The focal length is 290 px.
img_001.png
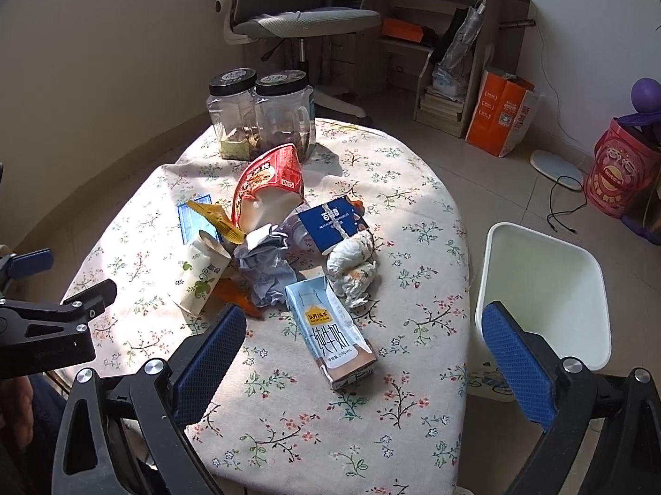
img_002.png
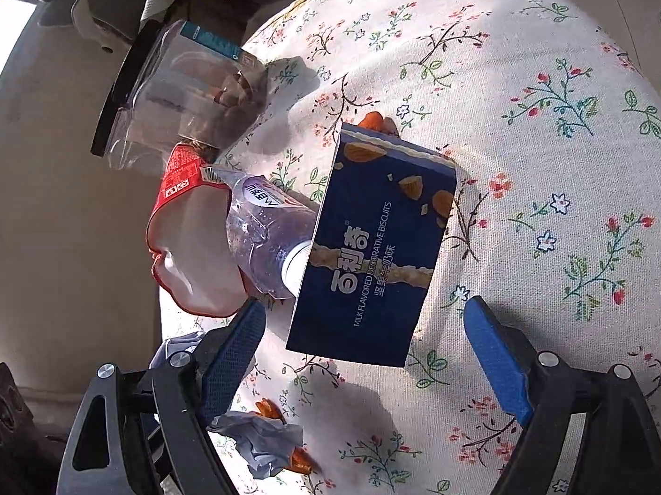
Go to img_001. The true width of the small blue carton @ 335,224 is 5.3 cm.
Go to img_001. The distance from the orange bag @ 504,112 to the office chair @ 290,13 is 86.0 cm.
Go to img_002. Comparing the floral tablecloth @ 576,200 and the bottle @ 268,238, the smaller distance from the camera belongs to the floral tablecloth.
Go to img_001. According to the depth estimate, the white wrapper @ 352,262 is 32.8 cm from the camera.
